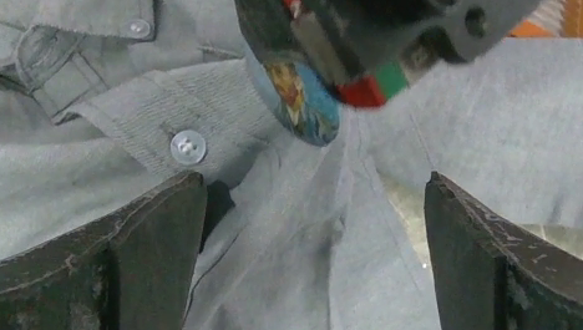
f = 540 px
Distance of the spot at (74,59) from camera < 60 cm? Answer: Yes.
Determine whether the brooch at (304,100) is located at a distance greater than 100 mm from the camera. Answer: Yes.
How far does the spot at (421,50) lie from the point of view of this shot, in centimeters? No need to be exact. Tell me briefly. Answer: From the lens, the spot at (421,50) is about 7 cm away.
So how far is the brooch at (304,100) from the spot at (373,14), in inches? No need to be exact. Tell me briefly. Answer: The spot at (373,14) lies at a distance from the brooch at (304,100) of about 4 in.
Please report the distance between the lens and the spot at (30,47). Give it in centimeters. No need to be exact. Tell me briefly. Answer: The z-distance from the camera to the spot at (30,47) is 29 cm.
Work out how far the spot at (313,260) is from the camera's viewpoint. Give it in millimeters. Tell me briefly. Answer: From the lens, the spot at (313,260) is about 292 mm away.
